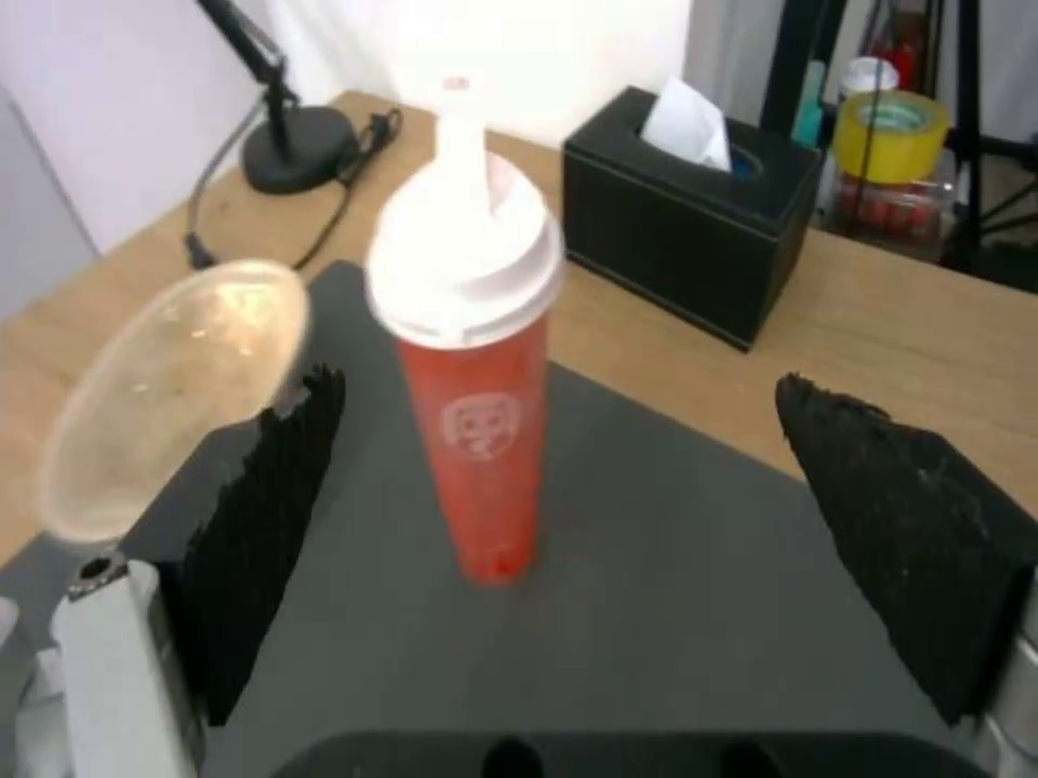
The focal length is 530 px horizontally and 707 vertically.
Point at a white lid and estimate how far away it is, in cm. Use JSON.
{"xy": [466, 263], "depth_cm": 21.0}
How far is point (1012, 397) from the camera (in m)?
0.420
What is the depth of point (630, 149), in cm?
47.0
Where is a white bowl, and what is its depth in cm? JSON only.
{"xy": [211, 352], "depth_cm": 42.0}
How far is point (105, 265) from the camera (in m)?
0.556
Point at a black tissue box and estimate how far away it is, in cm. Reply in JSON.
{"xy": [701, 239], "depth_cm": 43.5}
